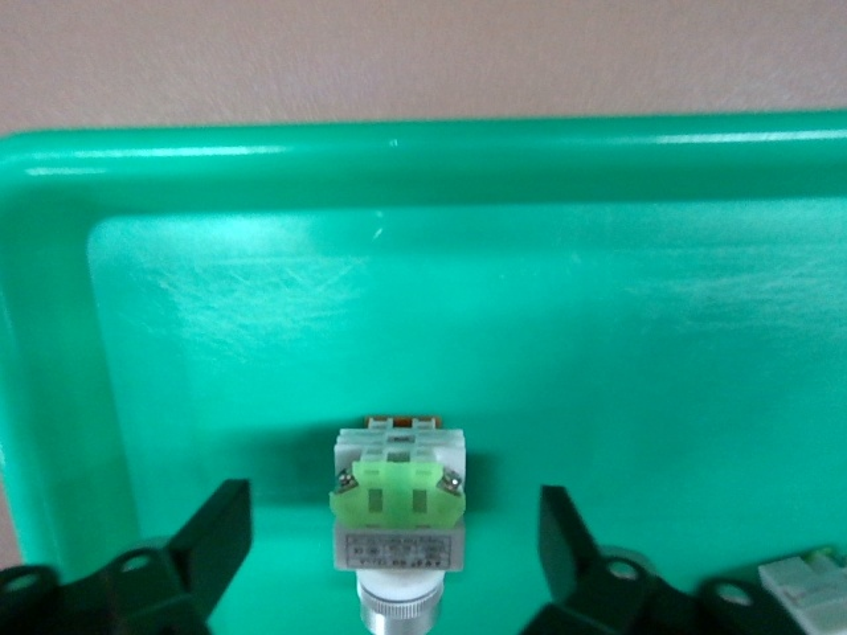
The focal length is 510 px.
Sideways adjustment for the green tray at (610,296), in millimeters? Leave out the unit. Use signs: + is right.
+66
